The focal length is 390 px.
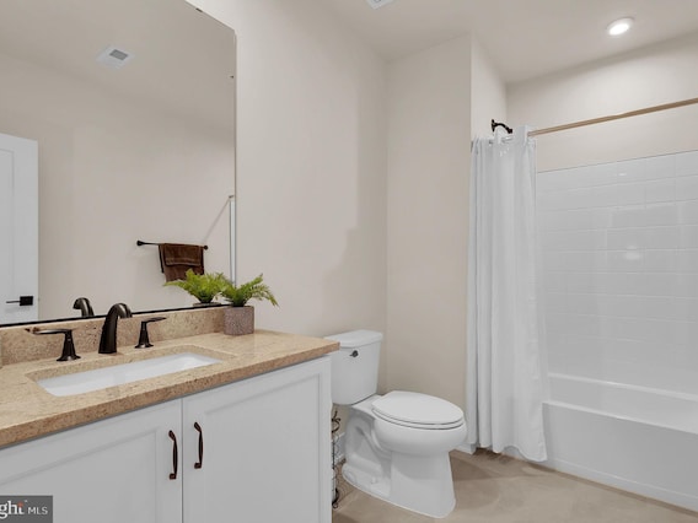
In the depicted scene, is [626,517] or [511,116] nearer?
[626,517]

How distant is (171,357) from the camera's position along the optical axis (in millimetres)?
1352

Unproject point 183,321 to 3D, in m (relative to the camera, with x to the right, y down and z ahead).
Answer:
(-0.64, 0.23, 1.53)

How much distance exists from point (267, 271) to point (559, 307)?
2.24 metres

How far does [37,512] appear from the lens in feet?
2.41

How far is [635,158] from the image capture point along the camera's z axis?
259cm

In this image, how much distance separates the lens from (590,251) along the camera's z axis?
275 centimetres

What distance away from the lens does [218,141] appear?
1661 mm

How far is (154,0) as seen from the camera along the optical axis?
4.84 feet

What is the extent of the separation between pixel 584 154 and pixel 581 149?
0.04 metres

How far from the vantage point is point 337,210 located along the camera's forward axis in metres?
2.30

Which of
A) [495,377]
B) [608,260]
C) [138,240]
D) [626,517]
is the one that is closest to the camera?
[138,240]

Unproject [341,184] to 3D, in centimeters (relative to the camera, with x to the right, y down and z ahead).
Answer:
(-5, -46, 233)

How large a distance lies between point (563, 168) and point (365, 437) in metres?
2.38

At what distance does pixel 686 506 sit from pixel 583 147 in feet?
7.33

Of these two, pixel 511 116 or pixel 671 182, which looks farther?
pixel 511 116

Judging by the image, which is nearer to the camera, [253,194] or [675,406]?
[253,194]

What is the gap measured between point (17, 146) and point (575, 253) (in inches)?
123

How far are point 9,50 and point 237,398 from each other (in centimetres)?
120

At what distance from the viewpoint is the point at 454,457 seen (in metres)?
2.35

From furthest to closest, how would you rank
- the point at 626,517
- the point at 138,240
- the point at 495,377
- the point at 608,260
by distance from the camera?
the point at 608,260 > the point at 495,377 > the point at 626,517 > the point at 138,240

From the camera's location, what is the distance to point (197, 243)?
160 centimetres

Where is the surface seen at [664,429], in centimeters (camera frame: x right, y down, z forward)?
(154, 82, 184)
